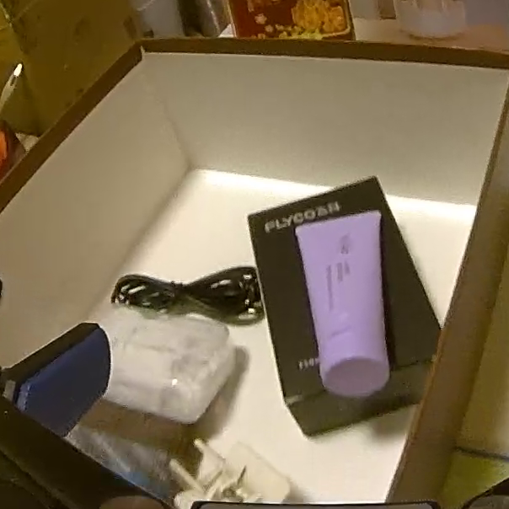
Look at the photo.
> If air were blown at the purple tube from the outside inward toward the photo's middle, which way would the purple tube be pushed, left or right?
Options: left | right
left
> To push the brown box at (43, 0) off the farther of the photo's left and right edges, which side of it do I poke, right or left?
Options: left | right
left
